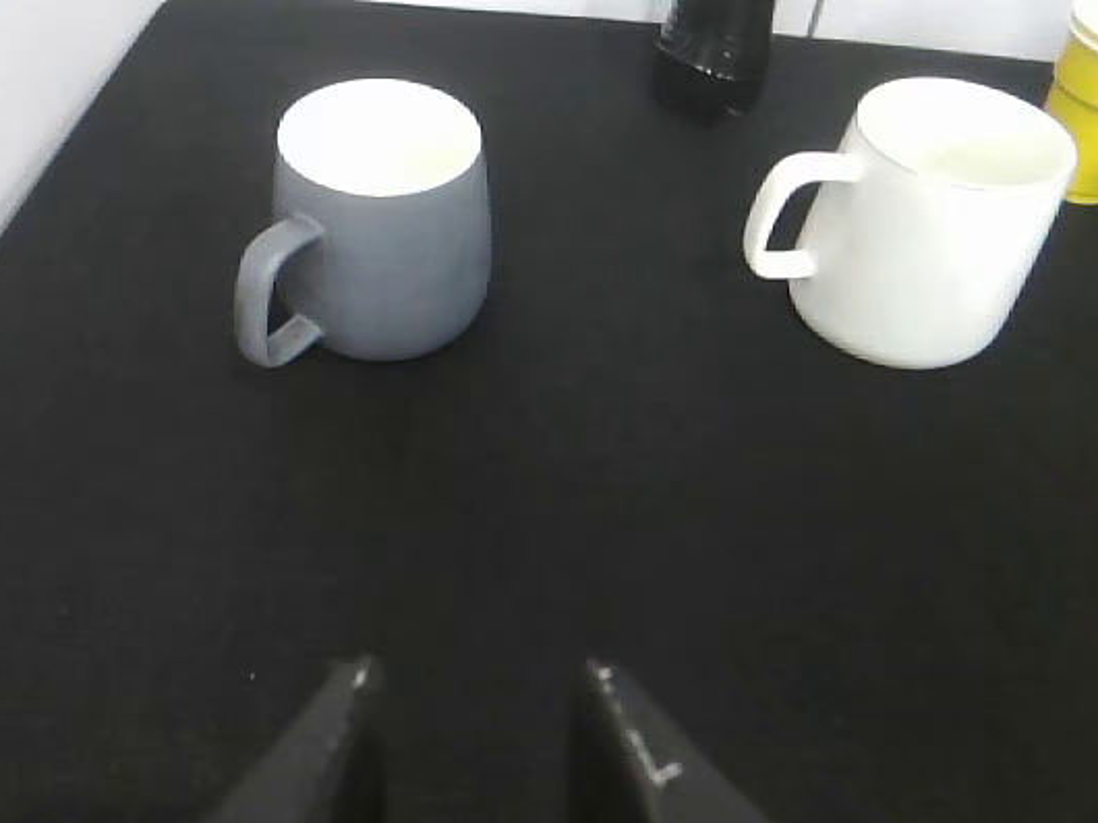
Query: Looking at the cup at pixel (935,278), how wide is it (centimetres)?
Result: 10.3 cm wide.
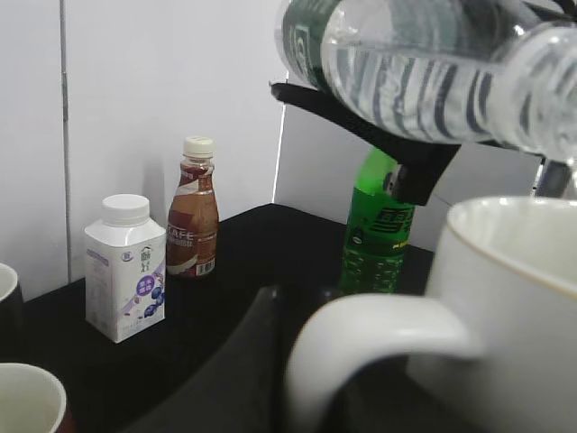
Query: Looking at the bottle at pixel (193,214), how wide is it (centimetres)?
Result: 5.1 cm wide.
